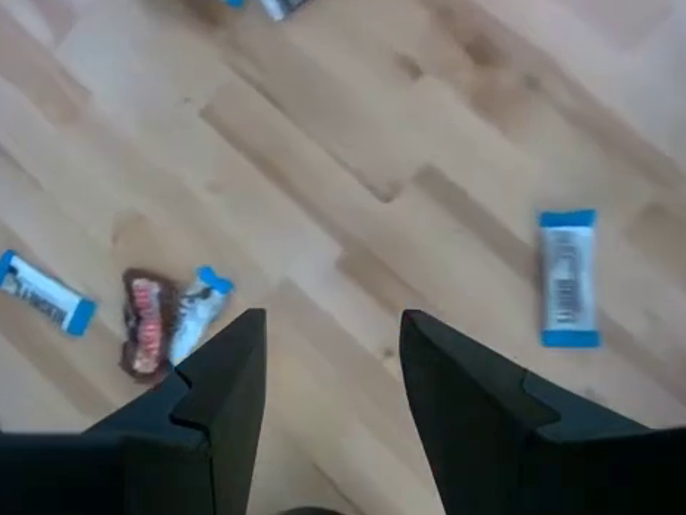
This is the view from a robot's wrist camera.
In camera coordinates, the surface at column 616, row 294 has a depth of 13 inches.
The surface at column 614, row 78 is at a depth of 13 inches.
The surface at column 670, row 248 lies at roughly 13 inches from the camera.
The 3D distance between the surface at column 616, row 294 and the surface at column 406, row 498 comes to 8 inches.
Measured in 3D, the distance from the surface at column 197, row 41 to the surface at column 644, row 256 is 14 inches.
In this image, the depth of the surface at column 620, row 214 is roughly 13 inches.
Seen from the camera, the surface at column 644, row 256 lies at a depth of 13 inches.
